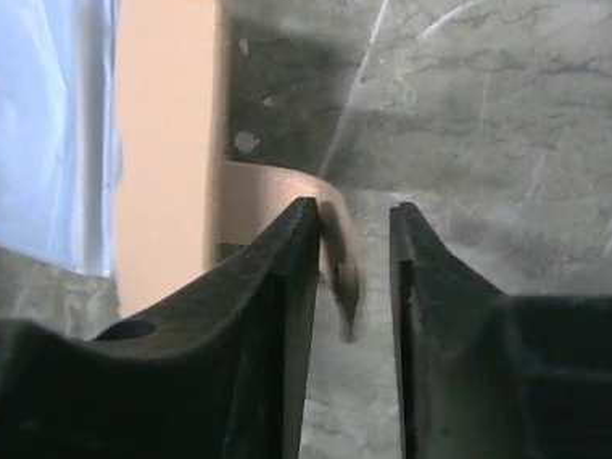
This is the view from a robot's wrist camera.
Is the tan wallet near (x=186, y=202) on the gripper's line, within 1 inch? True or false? False
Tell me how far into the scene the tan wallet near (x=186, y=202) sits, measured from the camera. 6.4 inches
